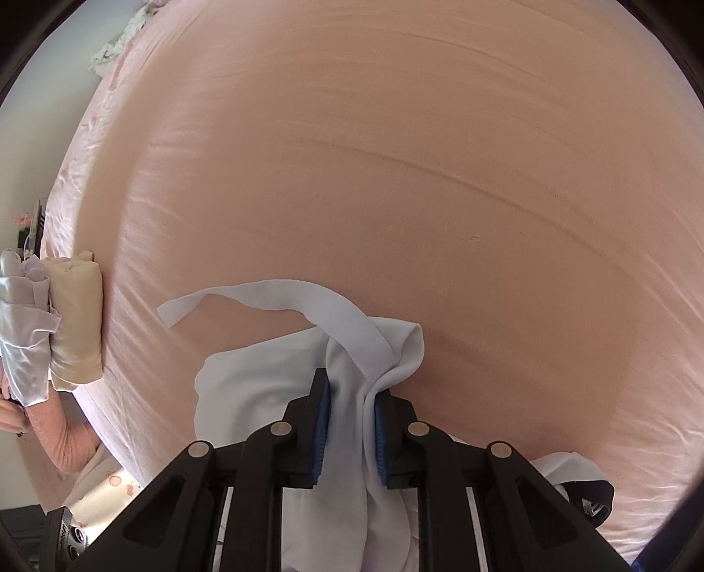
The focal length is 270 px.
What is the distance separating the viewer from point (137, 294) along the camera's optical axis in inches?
6.84

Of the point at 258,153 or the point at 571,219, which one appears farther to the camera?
the point at 258,153

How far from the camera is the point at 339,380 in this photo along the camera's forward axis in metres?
0.108

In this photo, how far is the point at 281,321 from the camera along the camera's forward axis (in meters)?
0.133

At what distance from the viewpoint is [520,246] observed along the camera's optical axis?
0.337 feet

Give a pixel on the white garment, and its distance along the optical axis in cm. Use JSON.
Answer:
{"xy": [246, 387], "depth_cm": 12.6}

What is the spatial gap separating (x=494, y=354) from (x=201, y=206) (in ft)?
0.618

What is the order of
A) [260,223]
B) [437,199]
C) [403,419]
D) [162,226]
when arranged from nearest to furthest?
[403,419] < [437,199] < [260,223] < [162,226]

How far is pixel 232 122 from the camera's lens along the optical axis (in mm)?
145

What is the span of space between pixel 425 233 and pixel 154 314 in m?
0.194

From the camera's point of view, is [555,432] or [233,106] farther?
[233,106]

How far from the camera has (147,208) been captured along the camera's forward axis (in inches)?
6.73

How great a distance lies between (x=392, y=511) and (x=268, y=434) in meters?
0.069

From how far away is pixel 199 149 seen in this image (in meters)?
0.154

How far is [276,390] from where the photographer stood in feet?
0.401

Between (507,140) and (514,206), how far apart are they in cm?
3.8

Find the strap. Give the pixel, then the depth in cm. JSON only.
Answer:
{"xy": [263, 295], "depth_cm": 13.6}

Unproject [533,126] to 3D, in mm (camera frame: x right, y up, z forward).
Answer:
(96, 95, 97)

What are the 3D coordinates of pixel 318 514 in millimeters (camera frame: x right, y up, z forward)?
(-15, -93, 95)
